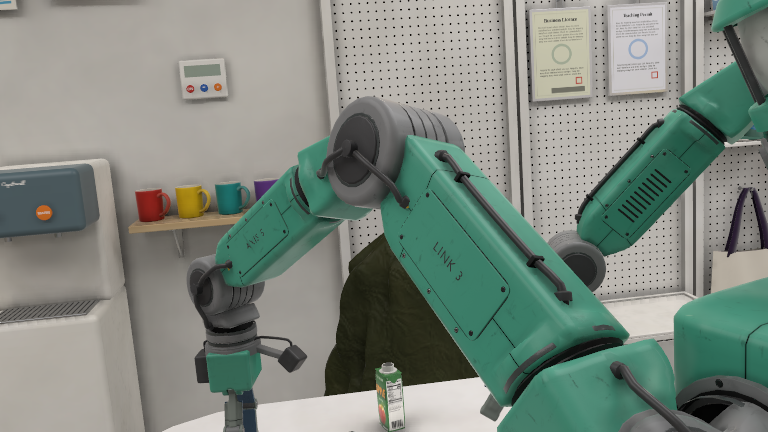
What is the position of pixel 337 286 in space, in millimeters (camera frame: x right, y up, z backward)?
(-156, -237, -2404)

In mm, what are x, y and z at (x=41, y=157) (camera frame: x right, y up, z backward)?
(-1057, 181, -2211)

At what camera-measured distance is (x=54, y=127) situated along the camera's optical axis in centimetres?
220.4

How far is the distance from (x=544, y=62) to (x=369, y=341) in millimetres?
1105

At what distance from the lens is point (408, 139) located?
606 mm

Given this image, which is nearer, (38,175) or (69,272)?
(38,175)

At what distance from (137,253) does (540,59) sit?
1.44m

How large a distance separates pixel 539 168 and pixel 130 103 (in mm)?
1334

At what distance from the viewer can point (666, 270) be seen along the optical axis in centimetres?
252.6

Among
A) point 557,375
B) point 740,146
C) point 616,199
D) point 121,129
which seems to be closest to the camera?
point 557,375

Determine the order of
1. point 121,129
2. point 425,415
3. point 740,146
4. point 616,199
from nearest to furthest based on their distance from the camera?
1. point 616,199
2. point 425,415
3. point 121,129
4. point 740,146

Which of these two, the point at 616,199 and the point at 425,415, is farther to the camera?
the point at 425,415

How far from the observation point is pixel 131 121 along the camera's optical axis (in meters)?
2.23

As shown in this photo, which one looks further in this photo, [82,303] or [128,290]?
[128,290]

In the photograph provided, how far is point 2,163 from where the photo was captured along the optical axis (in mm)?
2198

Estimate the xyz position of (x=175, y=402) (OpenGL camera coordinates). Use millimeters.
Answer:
(-695, -621, -2387)

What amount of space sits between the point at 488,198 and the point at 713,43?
2187 millimetres

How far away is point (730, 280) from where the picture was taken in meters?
2.50

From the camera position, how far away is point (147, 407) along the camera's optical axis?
2.38 m

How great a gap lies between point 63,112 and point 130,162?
24.6 centimetres

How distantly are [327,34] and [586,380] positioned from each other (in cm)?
191.3

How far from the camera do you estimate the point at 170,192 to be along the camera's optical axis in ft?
7.49

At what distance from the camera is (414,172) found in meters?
0.59
